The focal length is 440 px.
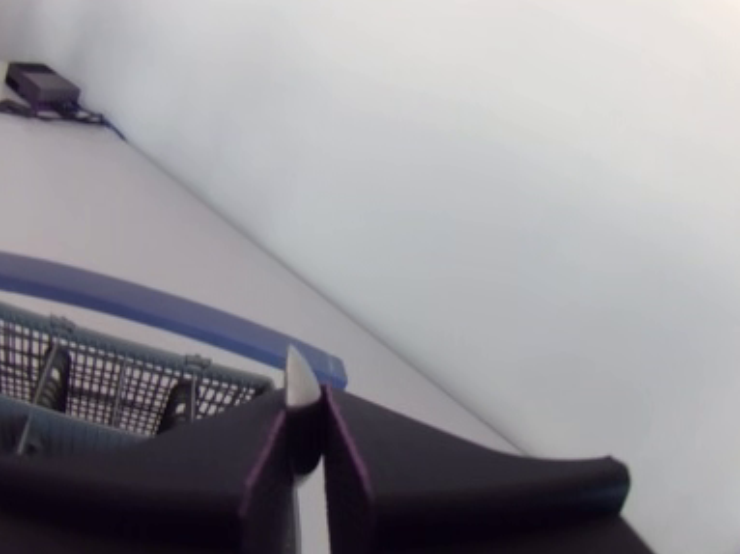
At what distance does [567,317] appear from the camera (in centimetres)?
57.9

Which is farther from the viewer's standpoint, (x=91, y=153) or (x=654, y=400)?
(x=91, y=153)

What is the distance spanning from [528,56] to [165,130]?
2.209ft

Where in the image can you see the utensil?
[300,375]

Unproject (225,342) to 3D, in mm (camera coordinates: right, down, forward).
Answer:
(-61, 28, 177)

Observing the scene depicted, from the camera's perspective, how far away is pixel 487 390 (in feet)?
2.107

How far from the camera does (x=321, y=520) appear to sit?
35.6 cm

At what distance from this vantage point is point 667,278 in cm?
51.1

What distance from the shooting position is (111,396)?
0.262 meters

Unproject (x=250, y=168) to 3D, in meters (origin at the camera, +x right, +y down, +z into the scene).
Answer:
(-0.202, -0.187, 0.718)

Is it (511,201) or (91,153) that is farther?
(91,153)

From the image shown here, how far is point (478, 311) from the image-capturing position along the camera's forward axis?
2.055 ft

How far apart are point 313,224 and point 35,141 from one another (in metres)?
0.550

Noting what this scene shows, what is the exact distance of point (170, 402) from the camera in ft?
0.897

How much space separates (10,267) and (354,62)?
590 mm

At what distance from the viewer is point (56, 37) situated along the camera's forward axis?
2.840 ft

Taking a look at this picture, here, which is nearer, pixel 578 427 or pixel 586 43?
pixel 586 43

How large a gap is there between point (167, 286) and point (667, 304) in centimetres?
67.8
